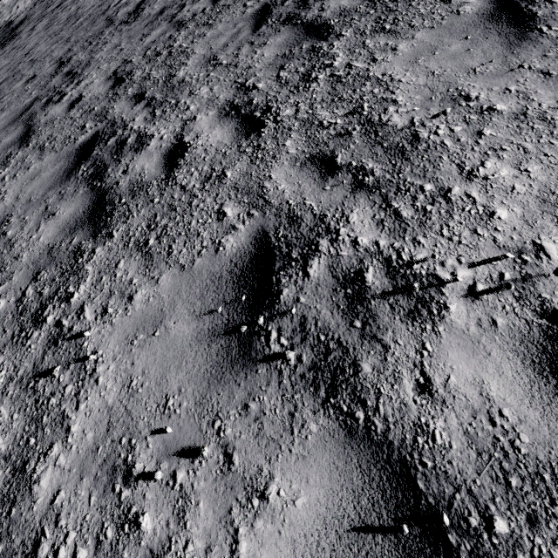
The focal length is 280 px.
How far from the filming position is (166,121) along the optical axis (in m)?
4.10

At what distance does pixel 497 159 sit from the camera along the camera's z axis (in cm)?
223

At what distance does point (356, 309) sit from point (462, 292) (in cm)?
67

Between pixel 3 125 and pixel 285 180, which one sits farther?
pixel 3 125

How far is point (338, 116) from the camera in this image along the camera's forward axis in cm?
303

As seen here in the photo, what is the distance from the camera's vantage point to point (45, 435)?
2070 millimetres

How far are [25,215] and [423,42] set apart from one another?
220 inches

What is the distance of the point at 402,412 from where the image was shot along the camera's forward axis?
1.57 metres

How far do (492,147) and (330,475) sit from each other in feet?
8.94

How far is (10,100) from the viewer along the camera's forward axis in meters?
7.39

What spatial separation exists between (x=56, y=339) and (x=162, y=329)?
1119 mm

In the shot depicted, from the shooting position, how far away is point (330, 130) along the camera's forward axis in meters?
2.95

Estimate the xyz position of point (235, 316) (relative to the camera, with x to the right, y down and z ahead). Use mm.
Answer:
(-329, 289, 2129)

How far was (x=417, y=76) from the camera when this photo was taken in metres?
3.00

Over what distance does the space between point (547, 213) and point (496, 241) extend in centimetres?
41

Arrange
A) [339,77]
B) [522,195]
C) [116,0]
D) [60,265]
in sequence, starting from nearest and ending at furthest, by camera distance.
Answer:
1. [522,195]
2. [60,265]
3. [339,77]
4. [116,0]

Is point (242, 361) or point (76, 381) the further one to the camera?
point (76, 381)

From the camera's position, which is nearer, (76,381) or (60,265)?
(76,381)

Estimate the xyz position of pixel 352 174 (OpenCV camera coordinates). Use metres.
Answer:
(0.67, -0.95, 2.54)

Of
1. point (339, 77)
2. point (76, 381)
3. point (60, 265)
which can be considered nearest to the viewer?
point (76, 381)

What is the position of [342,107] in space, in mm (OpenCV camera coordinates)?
(701, -1900, 3094)

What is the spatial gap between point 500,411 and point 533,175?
1.76 meters

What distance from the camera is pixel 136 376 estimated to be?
2107mm
